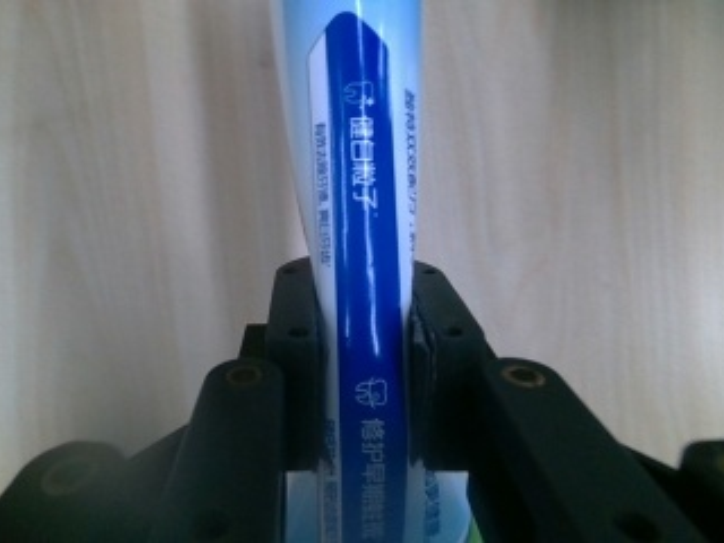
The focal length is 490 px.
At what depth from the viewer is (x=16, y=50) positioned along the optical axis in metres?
0.16

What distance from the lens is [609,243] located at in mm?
214

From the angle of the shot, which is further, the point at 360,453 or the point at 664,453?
the point at 664,453

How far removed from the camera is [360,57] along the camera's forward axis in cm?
7.7

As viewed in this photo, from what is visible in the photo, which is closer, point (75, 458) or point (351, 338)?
point (75, 458)

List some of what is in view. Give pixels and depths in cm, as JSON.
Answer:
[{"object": "tube", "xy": [360, 170], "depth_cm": 8.1}]

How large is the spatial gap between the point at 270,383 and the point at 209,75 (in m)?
0.14

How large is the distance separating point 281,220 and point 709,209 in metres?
0.18

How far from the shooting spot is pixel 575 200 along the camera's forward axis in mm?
210

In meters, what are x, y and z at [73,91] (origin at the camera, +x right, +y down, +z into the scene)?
(-0.101, -0.063, 0.162)

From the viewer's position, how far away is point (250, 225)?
0.589 ft

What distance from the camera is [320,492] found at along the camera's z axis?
0.282 ft

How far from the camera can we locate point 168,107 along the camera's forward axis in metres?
0.17

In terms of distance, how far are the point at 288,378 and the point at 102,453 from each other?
0.094 feet

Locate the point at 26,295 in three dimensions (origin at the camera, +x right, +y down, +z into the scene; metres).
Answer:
(-0.117, 0.008, 0.161)

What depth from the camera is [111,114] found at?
16.6 cm

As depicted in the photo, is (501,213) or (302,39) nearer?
(302,39)
